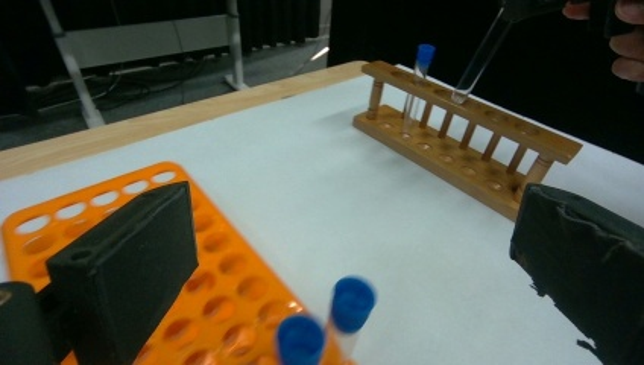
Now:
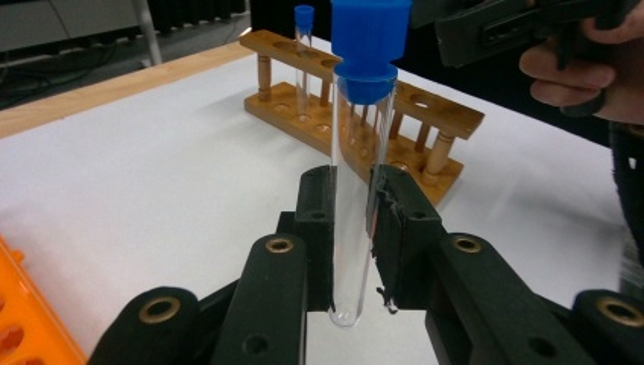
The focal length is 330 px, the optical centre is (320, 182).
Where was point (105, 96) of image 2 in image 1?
[235, 105]
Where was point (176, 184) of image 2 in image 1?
[306, 179]
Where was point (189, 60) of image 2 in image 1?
[297, 79]
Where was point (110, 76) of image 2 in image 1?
[197, 88]
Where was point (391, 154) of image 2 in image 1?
[484, 173]
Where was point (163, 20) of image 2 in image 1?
[245, 41]
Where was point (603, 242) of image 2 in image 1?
out of view
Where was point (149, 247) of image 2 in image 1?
[292, 223]
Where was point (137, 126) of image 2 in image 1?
[269, 131]
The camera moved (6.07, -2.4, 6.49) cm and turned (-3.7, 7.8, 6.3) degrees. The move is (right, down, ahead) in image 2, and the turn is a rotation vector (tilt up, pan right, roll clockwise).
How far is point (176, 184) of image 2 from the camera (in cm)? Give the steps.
Match in image 1: (306, 179)
Lens distortion: small
Without the rotation = (306, 179) rotated by (3.7, -7.8, -6.3) degrees = (259, 162)
Shift in x = 259 - 176 = 83 px
Pixels from centre = 259 - 320 = -61 px
Depth = (focal length * move right - pixels from centre * move ahead) / shift = (330 * 6.07 - (-61) * 6.49) / 83 = (2003.1 - (-395.89)) / 83 = 2398.99 / 83 = 28.9 cm
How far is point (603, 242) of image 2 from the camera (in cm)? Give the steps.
Match in image 1: out of view, so can't triangulate
Depth by eye: about 28.4 cm
